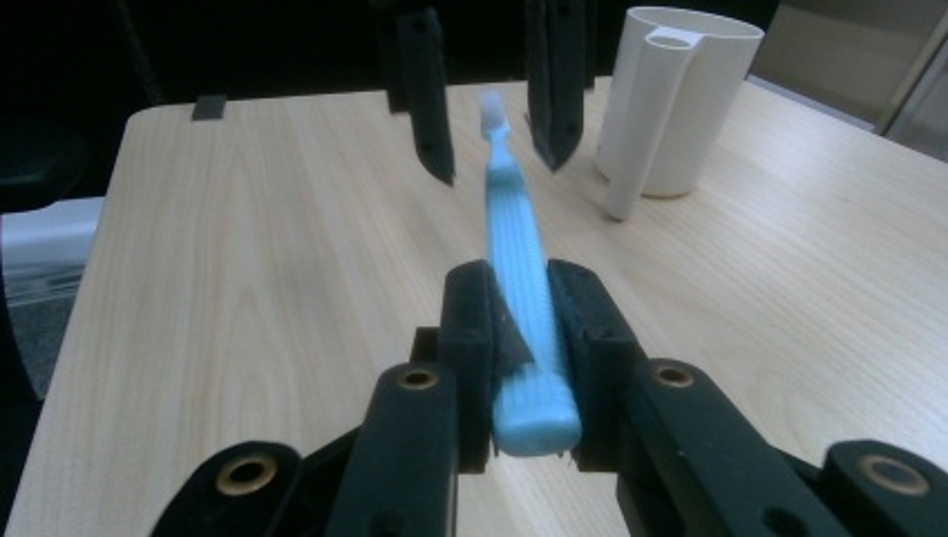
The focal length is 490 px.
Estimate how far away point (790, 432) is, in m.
0.177
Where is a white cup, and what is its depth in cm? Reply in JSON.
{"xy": [685, 50], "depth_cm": 22.1}
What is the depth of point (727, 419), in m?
0.061
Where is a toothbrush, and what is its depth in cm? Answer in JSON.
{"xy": [537, 430], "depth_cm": 7.2}
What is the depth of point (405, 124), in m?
0.359
